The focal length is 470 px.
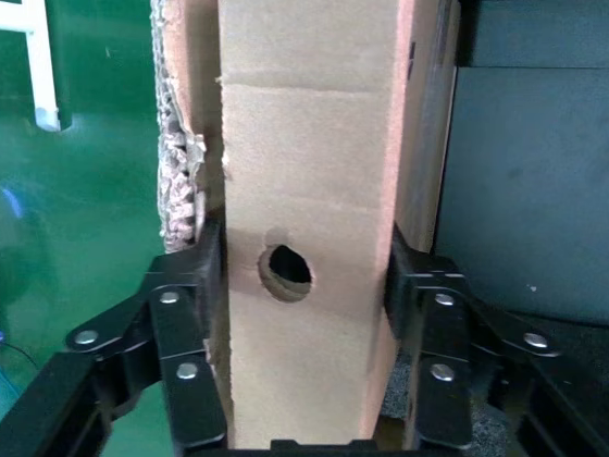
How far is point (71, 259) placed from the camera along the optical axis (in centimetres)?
128.5

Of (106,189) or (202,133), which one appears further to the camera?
(106,189)

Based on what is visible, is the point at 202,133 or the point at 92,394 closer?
the point at 92,394

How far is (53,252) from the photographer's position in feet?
4.262

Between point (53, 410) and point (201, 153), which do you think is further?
point (201, 153)

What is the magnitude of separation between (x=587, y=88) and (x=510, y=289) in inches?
5.69

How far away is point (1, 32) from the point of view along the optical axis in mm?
1078

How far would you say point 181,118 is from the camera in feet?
0.464

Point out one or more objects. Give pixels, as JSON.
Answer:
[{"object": "small box", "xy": [305, 159]}]

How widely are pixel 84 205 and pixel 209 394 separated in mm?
1241

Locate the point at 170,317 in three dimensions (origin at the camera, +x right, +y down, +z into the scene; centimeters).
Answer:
(-3.3, 2.2, 11.4)

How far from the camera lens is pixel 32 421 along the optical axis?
82 mm

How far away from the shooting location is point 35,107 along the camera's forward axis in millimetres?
1129

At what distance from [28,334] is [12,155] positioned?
0.625 meters

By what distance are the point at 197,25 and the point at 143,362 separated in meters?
0.101

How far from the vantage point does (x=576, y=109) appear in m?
0.305

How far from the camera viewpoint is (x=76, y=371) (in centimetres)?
9.5

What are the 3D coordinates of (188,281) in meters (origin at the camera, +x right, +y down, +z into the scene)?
(-0.033, 0.015, 0.131)
